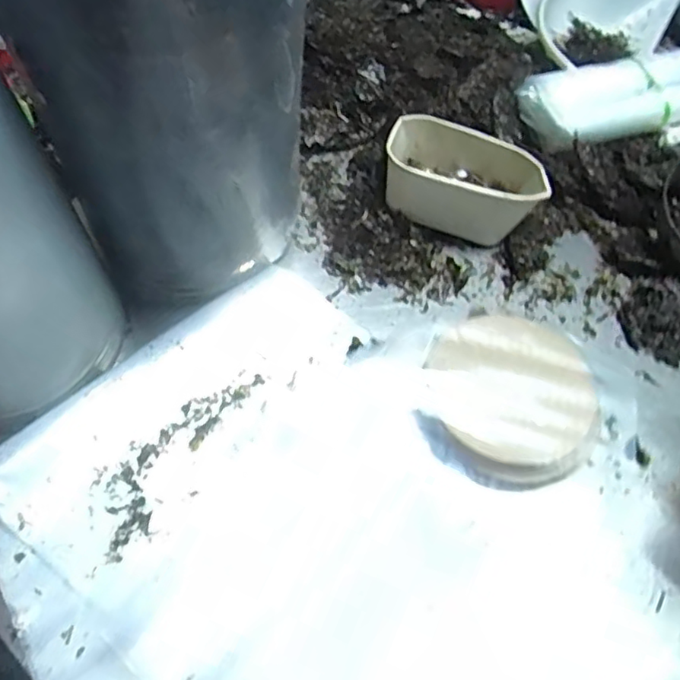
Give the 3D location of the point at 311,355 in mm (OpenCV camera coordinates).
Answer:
(-30, 16, 620)

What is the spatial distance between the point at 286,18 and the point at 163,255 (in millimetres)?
255

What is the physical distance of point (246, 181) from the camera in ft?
1.920

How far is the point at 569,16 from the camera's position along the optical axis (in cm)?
80.4

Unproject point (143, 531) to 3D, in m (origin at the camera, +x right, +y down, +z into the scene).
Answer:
(-0.171, 0.167, 0.522)

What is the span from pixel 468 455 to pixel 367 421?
0.316ft

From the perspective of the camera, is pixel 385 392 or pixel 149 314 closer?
pixel 385 392

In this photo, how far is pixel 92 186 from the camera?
518 millimetres

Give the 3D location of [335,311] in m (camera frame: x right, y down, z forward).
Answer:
(-0.005, -0.031, 0.651)

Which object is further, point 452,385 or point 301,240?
point 301,240

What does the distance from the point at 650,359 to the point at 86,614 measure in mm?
580

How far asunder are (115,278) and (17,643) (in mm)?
350

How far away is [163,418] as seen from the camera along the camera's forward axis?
0.573 m

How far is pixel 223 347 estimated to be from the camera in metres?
0.610

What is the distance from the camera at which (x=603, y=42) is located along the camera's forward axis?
2.676 ft

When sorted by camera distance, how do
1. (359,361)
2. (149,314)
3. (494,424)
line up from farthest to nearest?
1. (149,314)
2. (359,361)
3. (494,424)

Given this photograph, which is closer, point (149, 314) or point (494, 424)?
point (494, 424)

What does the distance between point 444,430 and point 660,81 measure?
20.57 inches

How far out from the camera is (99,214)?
557mm

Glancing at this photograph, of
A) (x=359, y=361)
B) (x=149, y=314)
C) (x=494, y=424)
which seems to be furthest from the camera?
(x=149, y=314)

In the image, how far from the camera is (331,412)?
1.891 ft

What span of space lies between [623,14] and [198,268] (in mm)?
647

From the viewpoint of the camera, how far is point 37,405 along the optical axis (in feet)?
1.827
